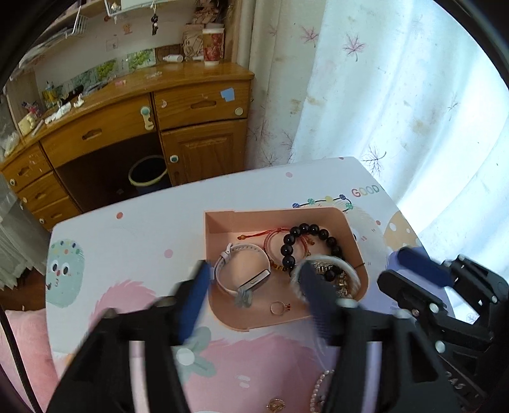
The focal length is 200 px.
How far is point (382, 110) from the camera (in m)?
0.287
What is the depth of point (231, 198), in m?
0.296
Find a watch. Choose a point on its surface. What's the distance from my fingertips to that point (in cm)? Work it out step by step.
Where the fingertips would meet: pixel (253, 266), depth ≈ 13.1 cm
Watch: pixel (242, 294), depth ≈ 19.1 cm
Ahead = object depth − fingertip depth = 19.1 − 13.1 = 6.0 cm
Right of the fingertips ≈ -1.1 cm
Down from the fingertips ≈ 4.7 cm
Total distance = √(ahead² + right² + down²) = √(6.0² + (-1.1)² + 4.7²) = 7.7 cm
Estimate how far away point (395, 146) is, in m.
0.284
